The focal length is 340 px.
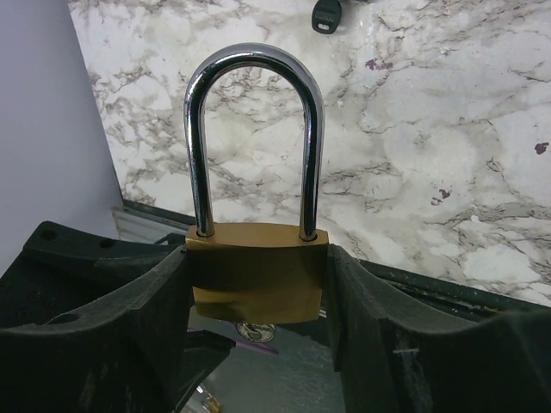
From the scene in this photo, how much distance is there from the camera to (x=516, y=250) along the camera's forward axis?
28.9 cm

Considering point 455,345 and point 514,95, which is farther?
point 514,95

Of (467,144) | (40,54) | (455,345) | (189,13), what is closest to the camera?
(455,345)

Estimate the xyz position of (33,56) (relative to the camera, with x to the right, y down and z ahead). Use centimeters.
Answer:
(-41.2, -25.7, 56.1)

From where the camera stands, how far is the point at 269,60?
97 millimetres

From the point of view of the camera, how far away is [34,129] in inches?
22.82

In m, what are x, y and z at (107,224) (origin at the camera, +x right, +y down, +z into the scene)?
(-0.365, 0.033, 0.716)

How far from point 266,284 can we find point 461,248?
0.829ft

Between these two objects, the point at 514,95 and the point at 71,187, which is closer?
the point at 514,95

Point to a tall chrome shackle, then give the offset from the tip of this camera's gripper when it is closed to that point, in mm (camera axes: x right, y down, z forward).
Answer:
(254, 129), offset (-23, -116, 262)

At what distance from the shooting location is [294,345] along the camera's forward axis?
0.52 meters

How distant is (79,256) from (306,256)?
0.13m

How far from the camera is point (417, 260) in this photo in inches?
13.72

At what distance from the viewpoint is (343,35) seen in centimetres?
30.8

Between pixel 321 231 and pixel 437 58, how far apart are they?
0.21m

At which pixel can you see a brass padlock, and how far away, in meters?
(256, 275), 0.136 meters

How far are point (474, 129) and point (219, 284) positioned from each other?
0.25m

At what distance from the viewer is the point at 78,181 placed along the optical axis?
2.147 ft

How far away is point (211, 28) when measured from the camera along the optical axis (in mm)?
393
